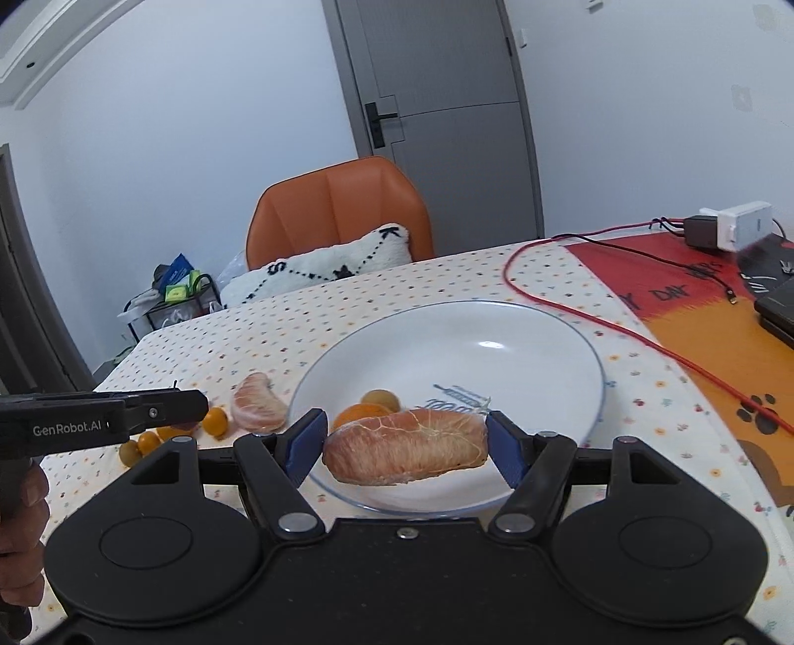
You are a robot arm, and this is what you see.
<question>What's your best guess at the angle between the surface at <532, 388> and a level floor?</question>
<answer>About 18°</answer>
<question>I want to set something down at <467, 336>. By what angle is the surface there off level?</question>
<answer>About 40°</answer>
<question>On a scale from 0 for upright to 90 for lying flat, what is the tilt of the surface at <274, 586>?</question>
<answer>About 68°</answer>
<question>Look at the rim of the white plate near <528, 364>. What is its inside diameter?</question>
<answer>About 8 inches</answer>
